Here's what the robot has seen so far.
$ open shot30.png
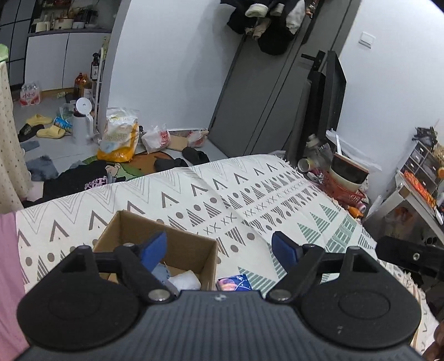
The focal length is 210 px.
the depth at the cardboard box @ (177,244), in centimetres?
Around 28.9 centimeters.
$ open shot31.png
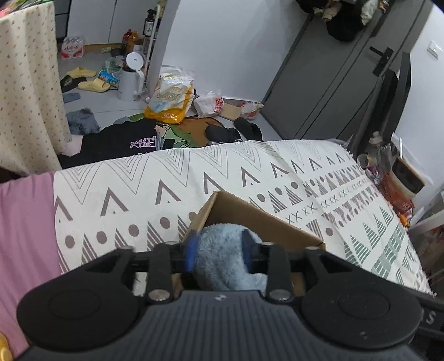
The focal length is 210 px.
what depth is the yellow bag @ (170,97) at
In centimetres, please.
Approximately 102.5 centimeters.
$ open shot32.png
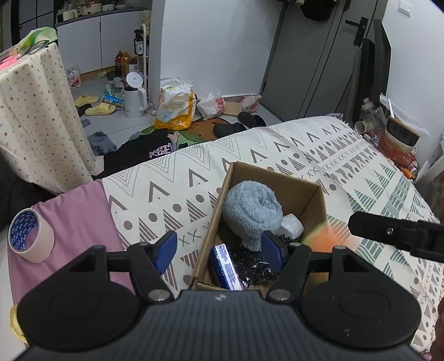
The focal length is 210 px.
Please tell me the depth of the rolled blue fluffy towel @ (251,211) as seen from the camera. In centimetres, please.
About 26.0 centimeters from the camera.
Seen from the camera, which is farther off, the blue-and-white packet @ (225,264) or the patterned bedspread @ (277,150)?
The patterned bedspread is farther.
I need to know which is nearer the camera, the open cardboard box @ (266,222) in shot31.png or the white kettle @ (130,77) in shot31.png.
Looks like the open cardboard box.
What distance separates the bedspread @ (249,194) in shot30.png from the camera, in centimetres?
Maybe 55.5 centimeters.
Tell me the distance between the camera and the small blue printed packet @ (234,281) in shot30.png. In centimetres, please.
It's roughly 31.7 centimeters from the lens.
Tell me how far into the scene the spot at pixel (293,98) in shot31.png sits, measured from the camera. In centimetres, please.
Roughly 137.7 centimeters.
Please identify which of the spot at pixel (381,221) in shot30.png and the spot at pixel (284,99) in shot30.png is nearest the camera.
The spot at pixel (381,221) in shot30.png sits closer.
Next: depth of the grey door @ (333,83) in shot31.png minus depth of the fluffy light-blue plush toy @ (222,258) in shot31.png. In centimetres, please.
The grey door @ (333,83) in shot31.png is 90.1 centimeters farther back.
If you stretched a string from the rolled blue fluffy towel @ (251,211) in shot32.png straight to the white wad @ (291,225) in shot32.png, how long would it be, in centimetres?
The distance is about 9.7 centimeters.
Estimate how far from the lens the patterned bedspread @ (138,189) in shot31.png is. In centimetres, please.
I'd estimate 29.3 centimeters.
